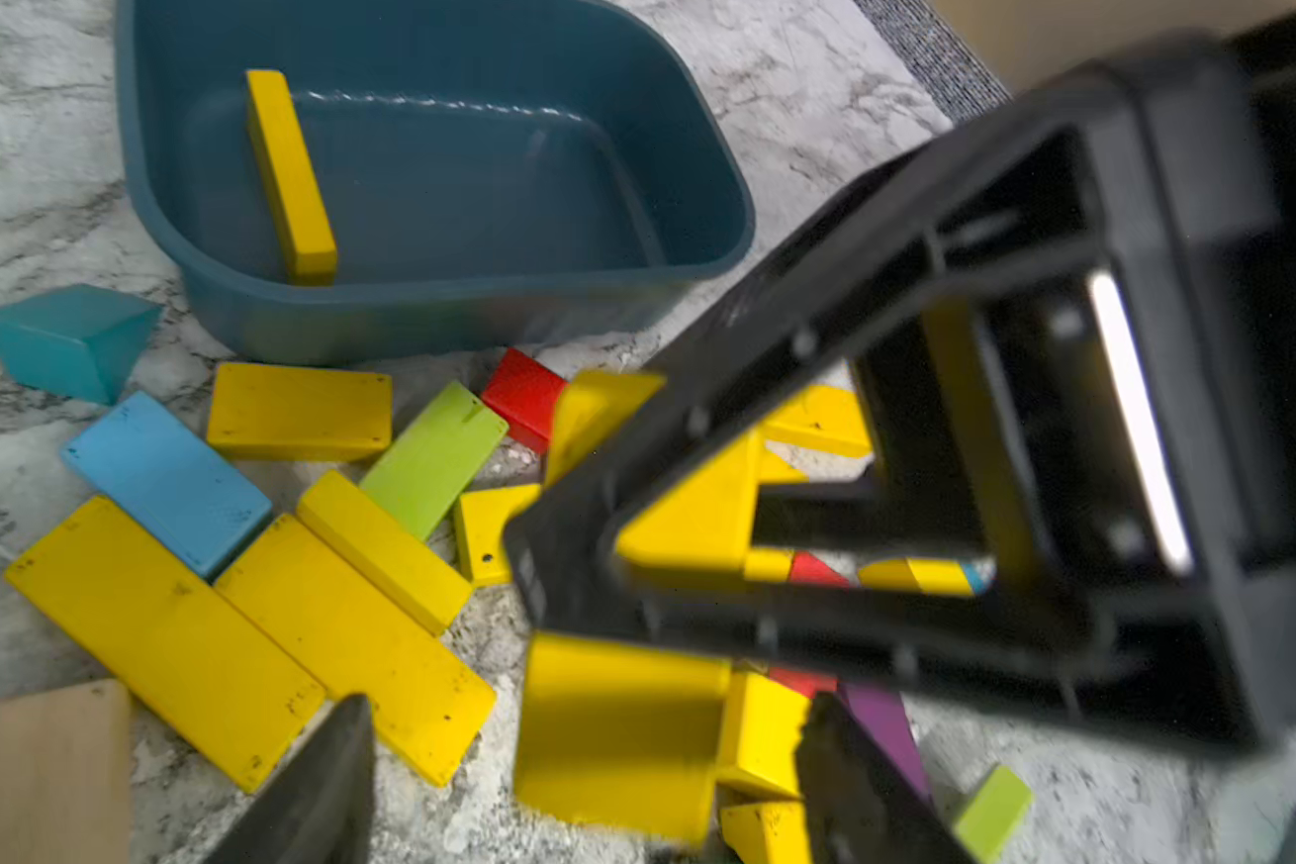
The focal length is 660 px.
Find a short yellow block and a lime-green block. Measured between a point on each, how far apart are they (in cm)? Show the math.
Short yellow block: at (289, 584), depth ≈ 20.4 cm
Lime-green block: at (433, 460), depth ≈ 24.1 cm
Gap in the image plane ≈ 4.7 cm
Depth gap = 24.1 − 20.4 = 3.7 cm
Total distance = √(gap in the image plane² + depth gap²) = √(4.7² + 3.7²) = 6.0 cm
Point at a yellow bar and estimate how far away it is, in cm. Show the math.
Position in the image: (354, 526)
Opposite edges: (308, 489), (456, 613)
Size in the image = √((456 − 308)² + (613 − 489)²) = 193 px
True size ≈ 5.9 cm
Distance = focal length × true size / size in the image = 660 × 5.9 / 193 = 20.2 cm
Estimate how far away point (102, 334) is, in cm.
20.1
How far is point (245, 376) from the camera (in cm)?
22.9
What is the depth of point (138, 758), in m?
0.183
